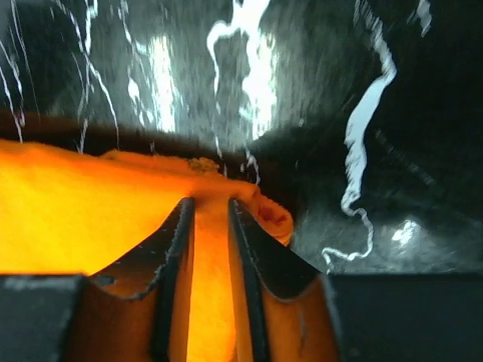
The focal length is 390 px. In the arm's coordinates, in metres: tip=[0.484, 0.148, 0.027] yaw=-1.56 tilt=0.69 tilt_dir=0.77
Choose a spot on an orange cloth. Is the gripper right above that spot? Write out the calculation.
Orange cloth: pixel (28, 207)
Spot straight below the gripper: (209, 207)
Error right in the picture: about -0.098 m
Error up in the picture: about -0.023 m
Picture right, in the arm's axes = (cos(yaw), sin(yaw)) = (cos(-1.56), sin(-1.56)) = (0.011, -1.000)
Picture up, in the arm's axes = (-sin(yaw), cos(yaw)) = (1.000, 0.011)
Move = error right * picture right + error up * picture up = -0.098 * (0.011, -1.000) + (-0.023) * (1.000, 0.011) = (-0.024, 0.098) m
Goal = tip + move = (0.484, 0.148) + (-0.024, 0.098) = (0.460, 0.246) m
Distance to move = sqrt((-0.024)^2 + 0.098^2) = 0.101 m
Lined up (within 0.02 m)? 0.101 >= 0.02, so no
